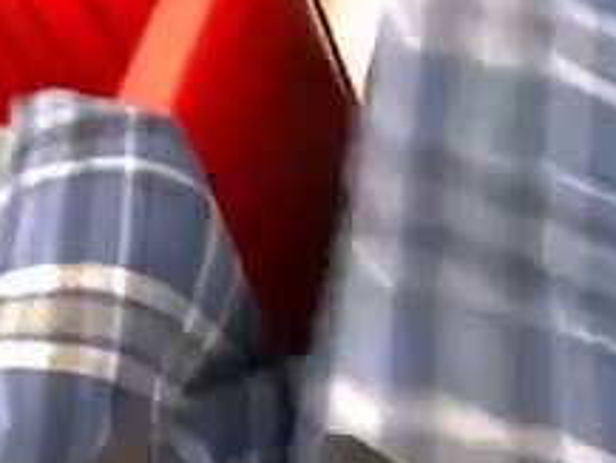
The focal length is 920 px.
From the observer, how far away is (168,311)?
17.3 centimetres

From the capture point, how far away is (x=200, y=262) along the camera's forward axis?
18.1cm

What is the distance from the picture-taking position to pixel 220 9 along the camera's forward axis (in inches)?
9.00

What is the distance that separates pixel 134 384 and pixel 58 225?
34 mm

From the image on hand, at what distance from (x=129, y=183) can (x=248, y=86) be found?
0.096 meters

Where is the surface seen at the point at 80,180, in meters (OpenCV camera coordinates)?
(-0.044, -0.010, 0.176)

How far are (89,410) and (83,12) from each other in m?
0.253

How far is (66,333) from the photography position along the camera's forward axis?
162 mm

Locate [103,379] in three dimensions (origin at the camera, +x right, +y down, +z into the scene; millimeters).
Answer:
(-37, 27, 162)

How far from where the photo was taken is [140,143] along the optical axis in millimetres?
180

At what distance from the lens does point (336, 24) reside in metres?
0.500

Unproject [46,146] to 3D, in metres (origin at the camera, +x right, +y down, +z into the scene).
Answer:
(-0.053, -0.017, 0.181)

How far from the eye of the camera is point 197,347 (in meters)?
0.179

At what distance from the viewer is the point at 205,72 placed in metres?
0.226

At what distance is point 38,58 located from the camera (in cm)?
41.0
